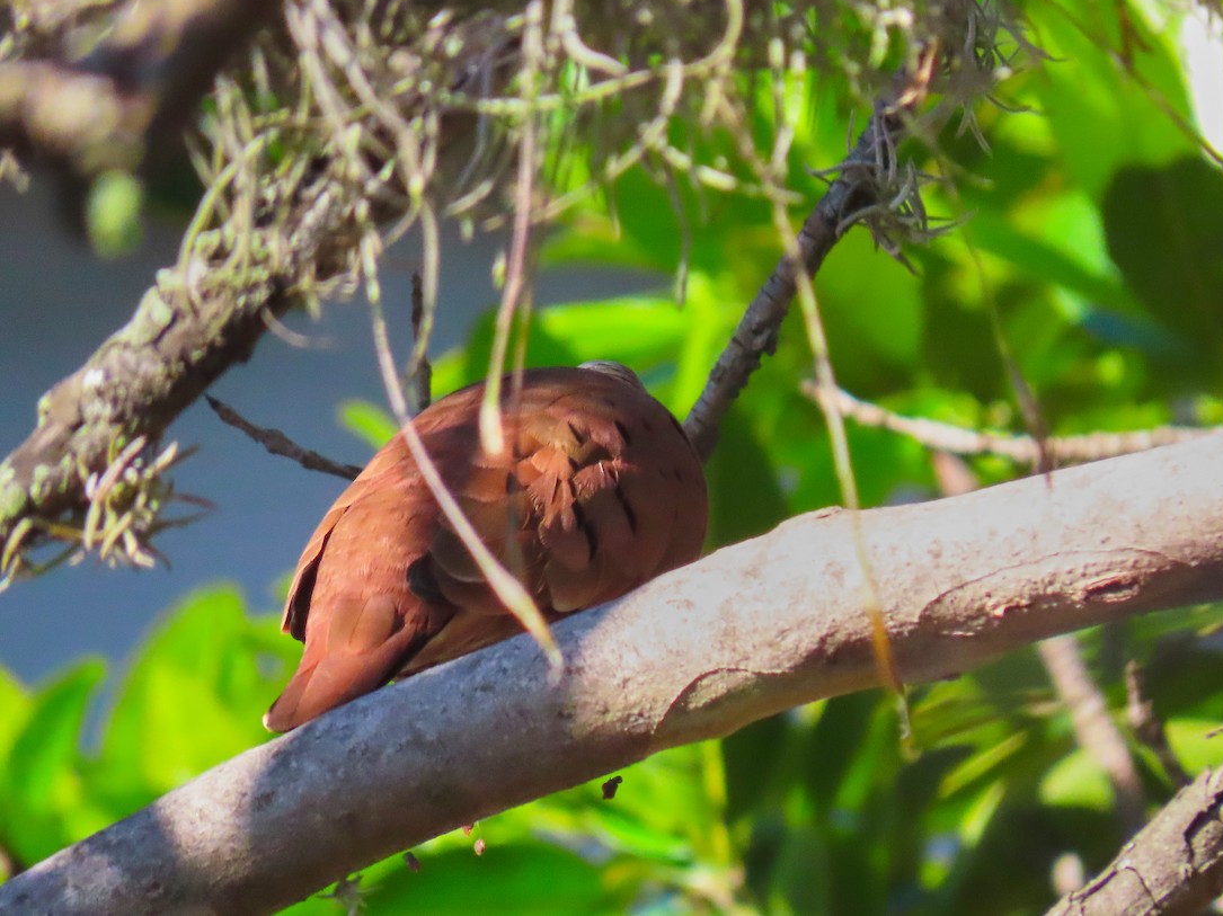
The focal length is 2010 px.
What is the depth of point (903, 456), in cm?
74.4
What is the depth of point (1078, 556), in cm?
38.4
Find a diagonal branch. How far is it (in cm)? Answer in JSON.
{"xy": [786, 286], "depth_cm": 52.3}
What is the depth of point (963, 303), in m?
0.721
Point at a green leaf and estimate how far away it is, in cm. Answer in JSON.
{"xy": [185, 699], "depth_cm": 74.2}
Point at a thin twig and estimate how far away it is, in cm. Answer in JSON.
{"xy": [1000, 442], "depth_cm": 61.4}
